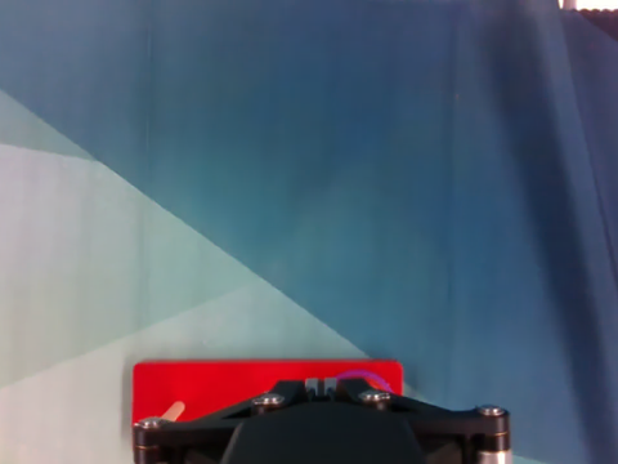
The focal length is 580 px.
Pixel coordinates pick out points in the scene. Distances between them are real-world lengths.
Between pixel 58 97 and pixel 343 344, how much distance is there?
0.850 ft

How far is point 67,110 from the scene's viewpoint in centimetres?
40.7

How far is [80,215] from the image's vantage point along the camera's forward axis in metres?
0.405

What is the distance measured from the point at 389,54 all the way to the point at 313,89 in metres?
0.058

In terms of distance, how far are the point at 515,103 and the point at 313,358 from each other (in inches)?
8.86

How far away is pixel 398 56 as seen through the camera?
1.324 ft

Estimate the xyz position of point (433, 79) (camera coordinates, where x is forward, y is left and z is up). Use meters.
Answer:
(0.403, -0.086, 0.106)

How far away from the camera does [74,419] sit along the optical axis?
0.402 metres

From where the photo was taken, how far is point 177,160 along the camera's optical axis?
40.5 centimetres

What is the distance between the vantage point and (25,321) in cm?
40.4

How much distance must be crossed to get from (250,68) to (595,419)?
1.113ft

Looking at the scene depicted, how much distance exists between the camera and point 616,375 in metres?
0.396

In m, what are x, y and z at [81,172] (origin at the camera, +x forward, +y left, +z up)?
(0.406, 0.156, 0.041)

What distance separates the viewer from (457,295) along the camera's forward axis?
1.310ft

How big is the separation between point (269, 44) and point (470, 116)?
0.148m

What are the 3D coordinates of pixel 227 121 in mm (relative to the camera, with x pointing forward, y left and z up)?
(405, 56, 76)

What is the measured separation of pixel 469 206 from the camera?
1.314ft

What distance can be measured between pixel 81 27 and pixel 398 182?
242mm
